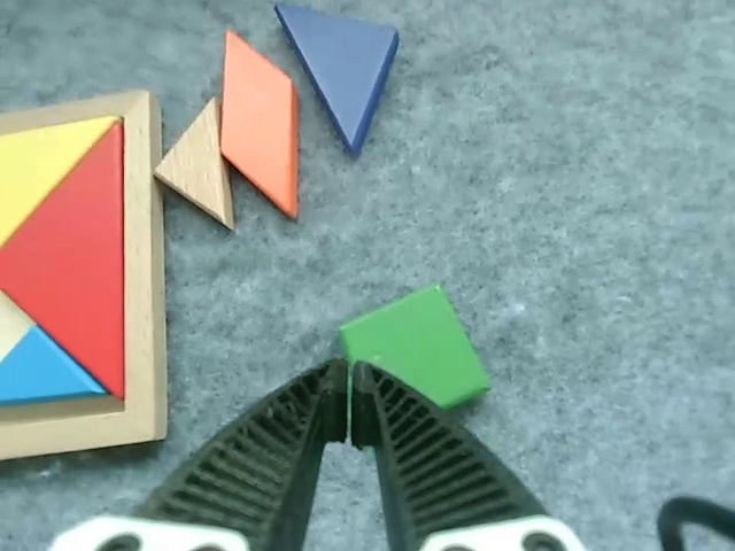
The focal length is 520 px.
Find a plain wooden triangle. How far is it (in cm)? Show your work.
Pixel: (198, 167)
Edges: (154, 172), (225, 163)
Apparent size = sqrt((225 - 154)**2 + (172 - 163)**2) = 72 px
True size ~ 2.5 cm
Depth = focal length * true size / apparent size = 520 * 2.5 / 72 = 18.1 cm
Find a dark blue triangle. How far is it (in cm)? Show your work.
Pixel: (342, 63)
Edges: (313, 81), (397, 38)
Apparent size = sqrt((397 - 313)**2 + (81 - 38)**2) = 94 px
True size ~ 3.3 cm
Depth = focal length * true size / apparent size = 520 * 3.3 / 94 = 18.3 cm
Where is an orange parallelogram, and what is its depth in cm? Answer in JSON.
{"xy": [261, 121], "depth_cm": 17.8}
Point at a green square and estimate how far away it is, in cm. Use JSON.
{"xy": [414, 346], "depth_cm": 15.4}
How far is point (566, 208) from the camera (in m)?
0.170
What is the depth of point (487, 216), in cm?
17.2
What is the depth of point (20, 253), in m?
0.172
